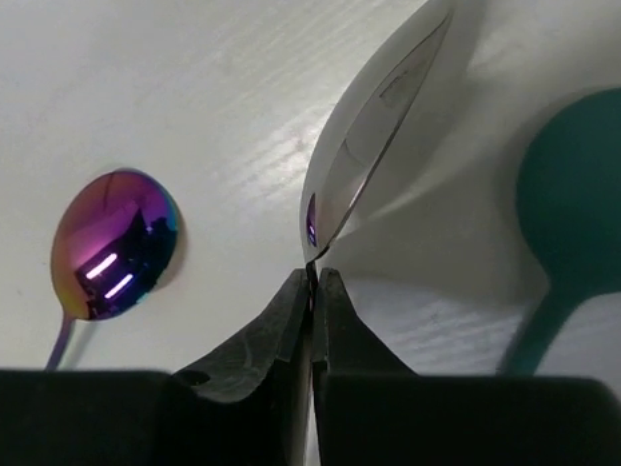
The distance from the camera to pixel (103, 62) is 16.3 centimeters.
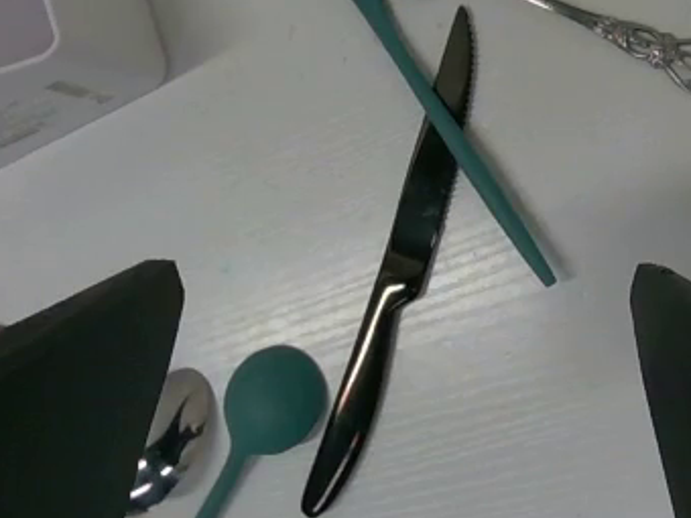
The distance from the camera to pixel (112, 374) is 12.7 centimeters.
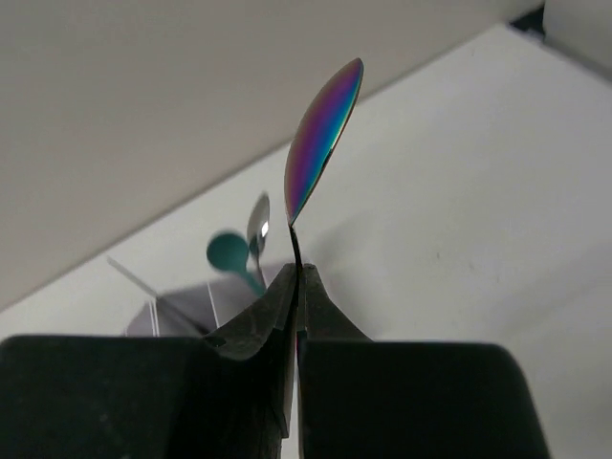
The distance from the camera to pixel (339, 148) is 56.1 centimeters.
